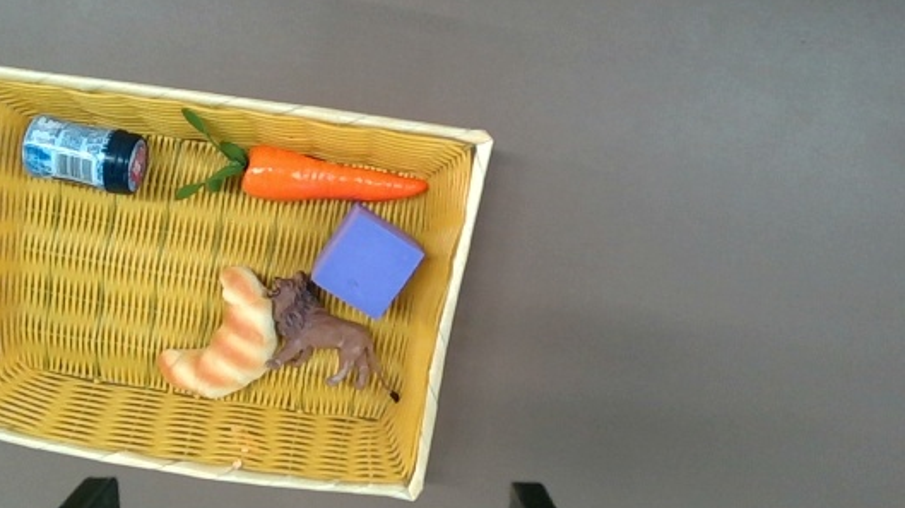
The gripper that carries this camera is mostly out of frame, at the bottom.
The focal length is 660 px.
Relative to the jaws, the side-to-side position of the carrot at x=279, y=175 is five centimetres to the left.
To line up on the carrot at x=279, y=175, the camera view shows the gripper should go up.
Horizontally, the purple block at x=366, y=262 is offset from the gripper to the right.
